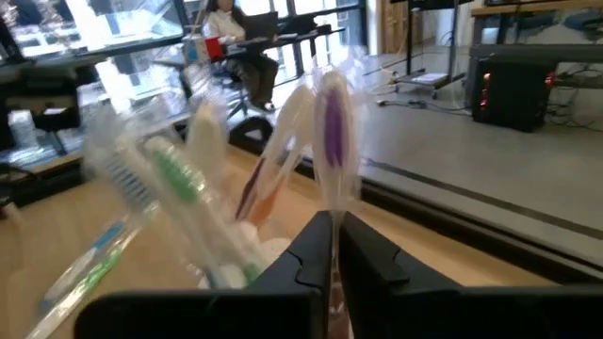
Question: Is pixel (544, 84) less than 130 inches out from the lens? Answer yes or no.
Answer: Yes.

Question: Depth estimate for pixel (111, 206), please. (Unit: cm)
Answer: About 40.6 centimetres.

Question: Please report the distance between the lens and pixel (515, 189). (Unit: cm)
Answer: About 162.6 centimetres.

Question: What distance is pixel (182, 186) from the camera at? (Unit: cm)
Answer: About 12.4 centimetres.

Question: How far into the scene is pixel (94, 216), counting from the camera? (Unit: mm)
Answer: About 392 millimetres.

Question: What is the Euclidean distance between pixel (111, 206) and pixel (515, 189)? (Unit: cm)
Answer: About 184.6 centimetres.

